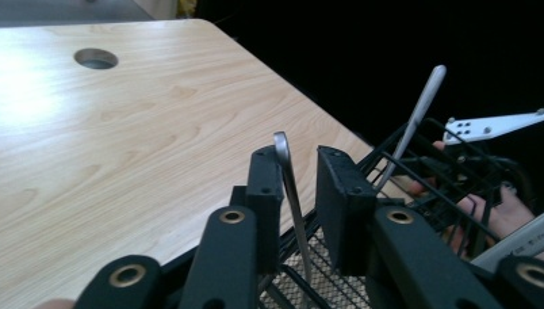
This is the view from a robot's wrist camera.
point-to-point distance the point at (238, 37)–the point at (75, 48) (cm) = 121.8
deeper object, the point at (487, 136) vs the point at (531, 241) = point at (487, 136)
true distance the point at (487, 136) to the point at (477, 136) (cm) = 0.9
sensor-to-point at (477, 136) distance (cm) = 29.7
distance from camera to the point at (324, 296) (cm) = 25.6
dist the point at (324, 296) to the point at (219, 166) (cm) = 16.4
more distant of the point at (75, 48) / the point at (219, 166) = point at (75, 48)
the point at (238, 37) z distance from camera (cm) = 150.1
